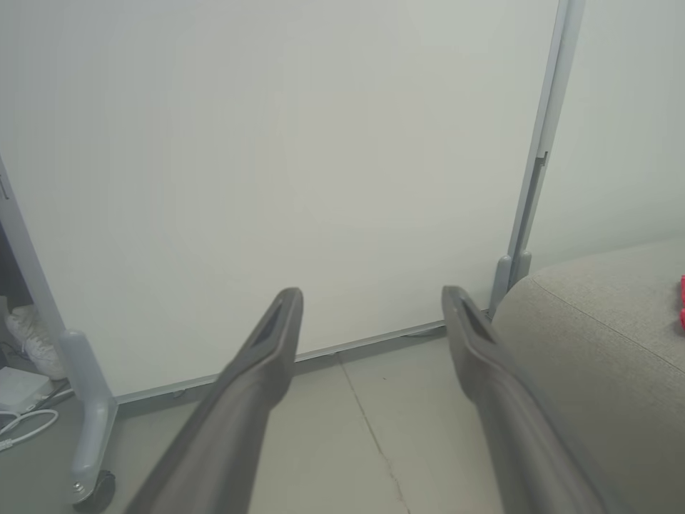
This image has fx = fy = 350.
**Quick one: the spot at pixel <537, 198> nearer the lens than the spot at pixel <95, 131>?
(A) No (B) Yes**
(A) No

